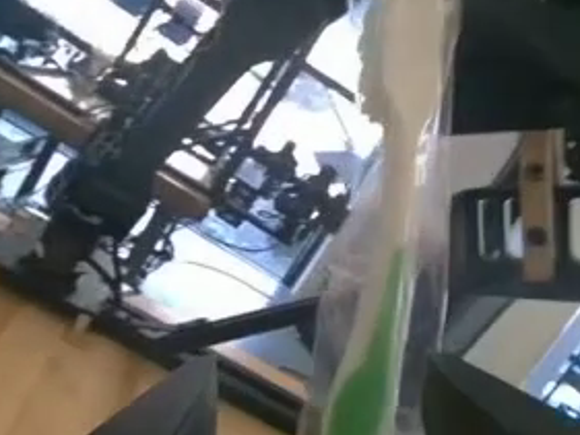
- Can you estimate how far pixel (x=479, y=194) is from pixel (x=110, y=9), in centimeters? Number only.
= 389.8
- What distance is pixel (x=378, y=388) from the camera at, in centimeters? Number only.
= 10.4
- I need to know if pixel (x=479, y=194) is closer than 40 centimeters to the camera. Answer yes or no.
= yes
